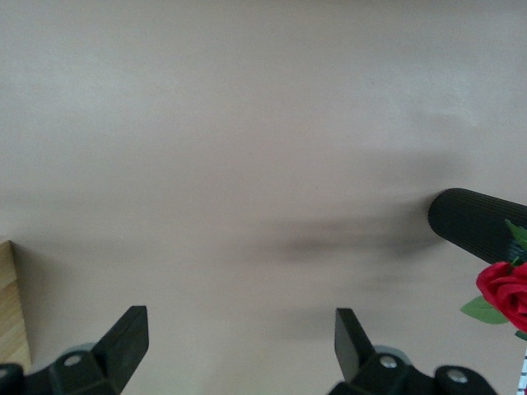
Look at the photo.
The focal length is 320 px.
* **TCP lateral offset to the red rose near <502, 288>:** 19.3 centimeters right.
